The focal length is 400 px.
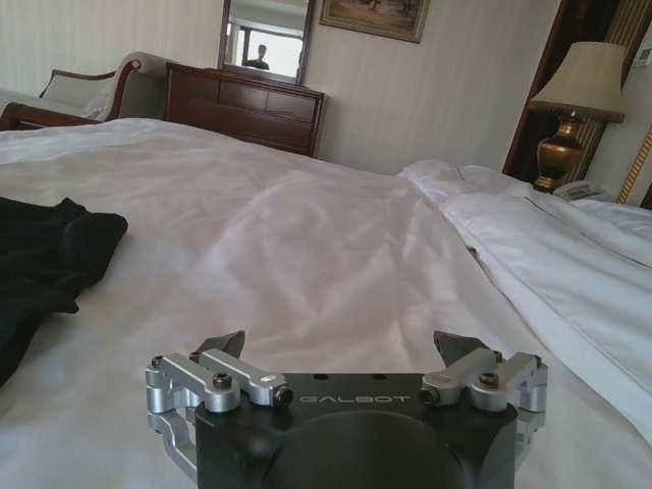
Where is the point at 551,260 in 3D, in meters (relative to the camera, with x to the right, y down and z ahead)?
(0.296, 0.017, 0.510)

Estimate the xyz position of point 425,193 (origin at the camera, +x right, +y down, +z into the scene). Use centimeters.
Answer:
(29.8, -15.5, 114.4)

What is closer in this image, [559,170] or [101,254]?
[101,254]

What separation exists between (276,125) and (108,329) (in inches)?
108.43

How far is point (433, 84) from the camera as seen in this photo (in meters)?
3.18

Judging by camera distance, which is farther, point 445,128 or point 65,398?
point 445,128

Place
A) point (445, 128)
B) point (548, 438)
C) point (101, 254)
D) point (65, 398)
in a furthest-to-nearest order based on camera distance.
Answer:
1. point (445, 128)
2. point (101, 254)
3. point (548, 438)
4. point (65, 398)

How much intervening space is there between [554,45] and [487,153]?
87.7cm

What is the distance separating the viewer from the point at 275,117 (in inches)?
114.06

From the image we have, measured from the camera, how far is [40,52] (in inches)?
132.82

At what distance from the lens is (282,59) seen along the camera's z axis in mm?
3188

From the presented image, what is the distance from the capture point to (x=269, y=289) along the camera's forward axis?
450 mm

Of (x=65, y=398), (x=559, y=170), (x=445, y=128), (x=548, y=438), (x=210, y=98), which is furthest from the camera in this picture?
(x=445, y=128)

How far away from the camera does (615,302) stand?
1.347 feet

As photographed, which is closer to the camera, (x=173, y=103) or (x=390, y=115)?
(x=173, y=103)

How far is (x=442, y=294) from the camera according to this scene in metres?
0.49

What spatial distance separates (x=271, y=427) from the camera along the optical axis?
0.376ft

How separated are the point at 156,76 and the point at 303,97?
1.08m

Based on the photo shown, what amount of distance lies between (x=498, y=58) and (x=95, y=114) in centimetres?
306.7

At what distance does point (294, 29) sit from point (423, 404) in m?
3.47

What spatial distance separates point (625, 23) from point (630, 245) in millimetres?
2197

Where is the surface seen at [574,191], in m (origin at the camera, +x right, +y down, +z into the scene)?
(1.159, -0.258, 1.816)

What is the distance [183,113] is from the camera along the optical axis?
116.03 inches
